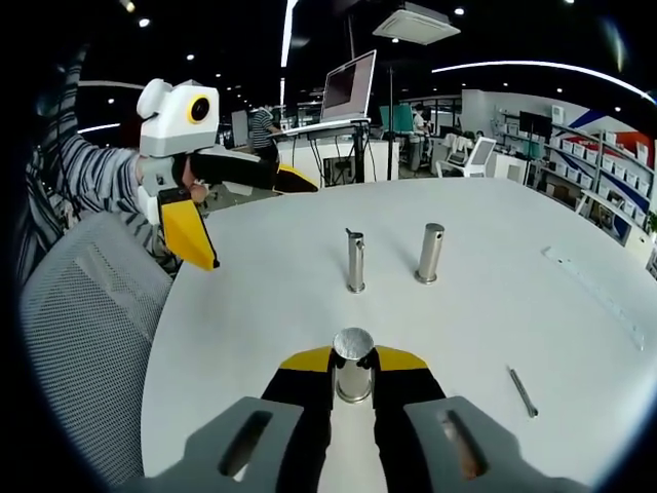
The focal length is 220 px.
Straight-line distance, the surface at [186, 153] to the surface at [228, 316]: 16.5 centimetres.
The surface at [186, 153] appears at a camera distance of 14.6 centimetres.
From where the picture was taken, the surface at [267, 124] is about 277.8 centimetres away.
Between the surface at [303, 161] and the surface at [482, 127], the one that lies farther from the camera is the surface at [482, 127].
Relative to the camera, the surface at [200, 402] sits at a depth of 11.1 centimetres.
